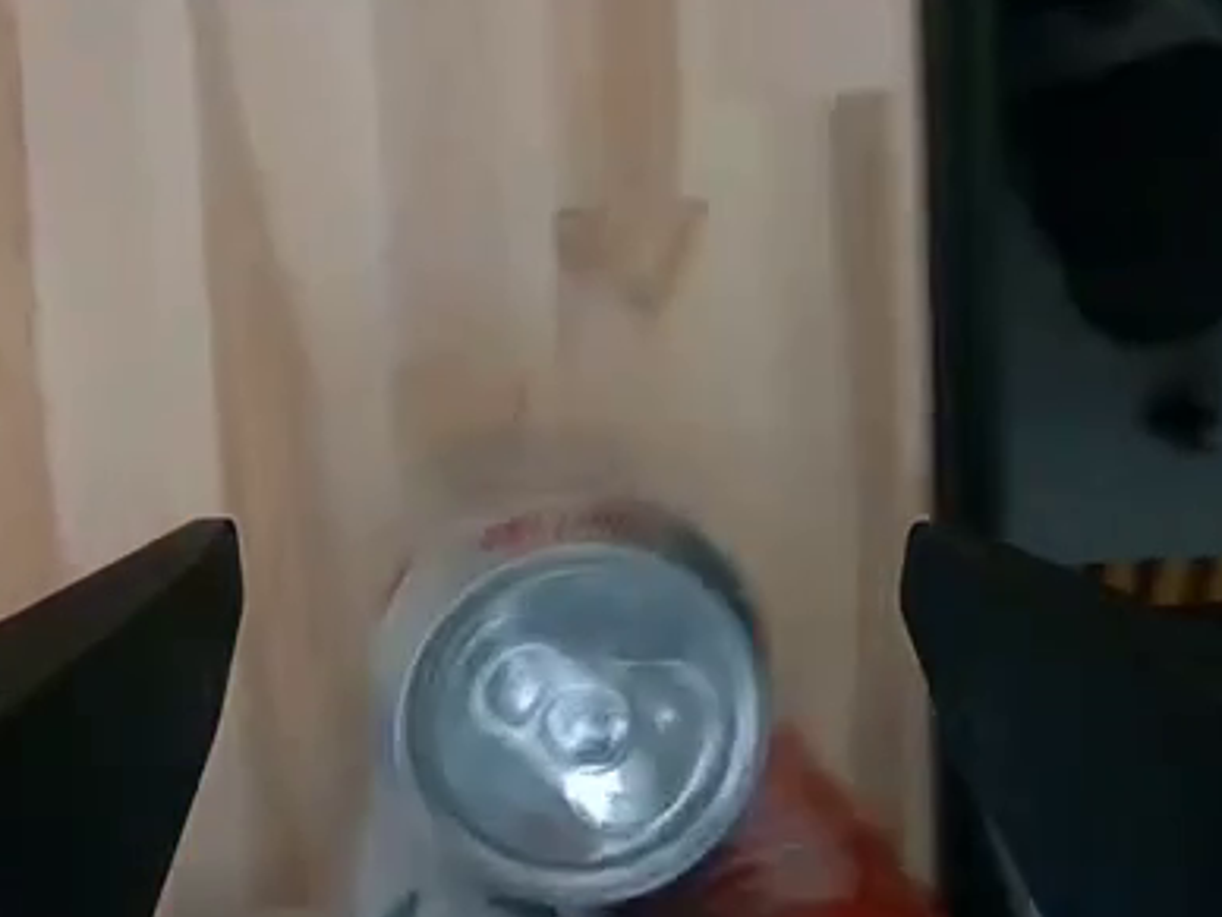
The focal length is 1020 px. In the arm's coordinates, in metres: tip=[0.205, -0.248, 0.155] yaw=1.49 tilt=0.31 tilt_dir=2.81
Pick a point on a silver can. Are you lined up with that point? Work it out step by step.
Silver can: pixel (571, 653)
Going straight down, the gripper lands at: (478, 431)
Offset right in the picture ≈ 0.006 m
Offset up in the picture ≈ -0.024 m
Picture right, in the arm's axes = (cos(yaw), sin(yaw)) = (cos(1.49), sin(1.49)) = (0.081, 0.997)
Picture up, in the arm's axes = (-sin(yaw), cos(yaw)) = (-0.997, 0.081)
Move = offset right · picture right + offset up · picture up = 0.006 · (0.081, 0.997) + (-0.024) · (-0.997, 0.081) = (0.024, 0.004) m
Goal = tip + move = (0.205, -0.248) + (0.024, 0.004) = (0.229, -0.244) m
Distance to move = √(0.024² + 0.004²) = 0.024 m
Lined up (within 0.02 m)? 0.024 ≥ 0.02, so no
